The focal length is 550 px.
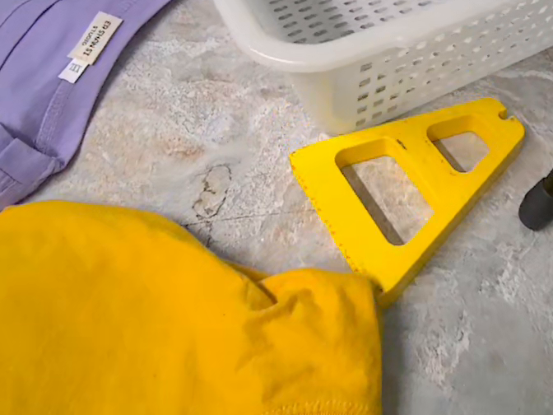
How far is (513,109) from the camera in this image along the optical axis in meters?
0.31

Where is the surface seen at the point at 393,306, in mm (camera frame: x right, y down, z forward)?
(58, 43, 269)

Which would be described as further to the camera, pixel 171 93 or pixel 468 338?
pixel 171 93

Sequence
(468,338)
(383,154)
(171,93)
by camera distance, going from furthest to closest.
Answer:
(171,93), (383,154), (468,338)

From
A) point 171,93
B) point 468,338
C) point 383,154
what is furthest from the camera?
point 171,93

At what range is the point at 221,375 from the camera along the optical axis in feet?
0.87

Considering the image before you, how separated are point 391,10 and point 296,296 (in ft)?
0.73

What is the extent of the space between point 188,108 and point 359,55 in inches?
5.41

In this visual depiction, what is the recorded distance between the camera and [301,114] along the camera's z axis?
0.33 m

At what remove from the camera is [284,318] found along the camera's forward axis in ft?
0.88

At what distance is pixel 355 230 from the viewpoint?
0.28 metres

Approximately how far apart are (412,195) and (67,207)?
179mm

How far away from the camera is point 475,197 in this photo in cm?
28.5

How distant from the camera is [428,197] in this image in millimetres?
286

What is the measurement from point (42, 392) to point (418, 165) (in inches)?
7.73

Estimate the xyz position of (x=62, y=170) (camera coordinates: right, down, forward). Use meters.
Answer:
(-0.117, -0.023, 0.348)

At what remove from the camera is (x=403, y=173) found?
0.993ft

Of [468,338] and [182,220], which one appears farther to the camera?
[182,220]

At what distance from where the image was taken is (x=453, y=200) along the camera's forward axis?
280mm

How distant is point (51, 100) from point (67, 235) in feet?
0.33

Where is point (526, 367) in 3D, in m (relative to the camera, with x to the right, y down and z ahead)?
(0.115, 0.068, 0.248)

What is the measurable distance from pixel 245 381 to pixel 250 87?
0.17 meters

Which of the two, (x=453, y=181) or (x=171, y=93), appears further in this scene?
(x=171, y=93)
